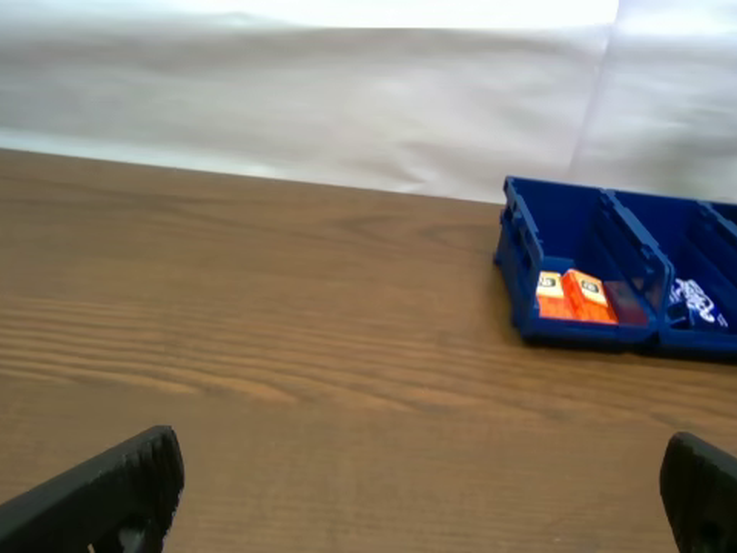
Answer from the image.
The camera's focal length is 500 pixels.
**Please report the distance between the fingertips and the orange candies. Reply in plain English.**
Right now, the orange candies are 338 mm from the gripper tips.

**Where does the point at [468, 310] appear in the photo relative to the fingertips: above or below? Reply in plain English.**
The point at [468, 310] appears above the fingertips in the photo.

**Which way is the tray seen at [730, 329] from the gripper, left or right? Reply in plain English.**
To grasp the tray, the jaws have to slide right.

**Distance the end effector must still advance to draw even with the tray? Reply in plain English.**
Along where the gripper points, the separation between its tips and the tray is 287 mm.

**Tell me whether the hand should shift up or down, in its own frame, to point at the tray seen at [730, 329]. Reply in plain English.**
To aim directly at the tray seen at [730, 329], the end effector must shift, in its own frame, down.

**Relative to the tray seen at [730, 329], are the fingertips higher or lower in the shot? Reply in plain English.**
In the shot, the fingertips appear lower than the tray seen at [730, 329].

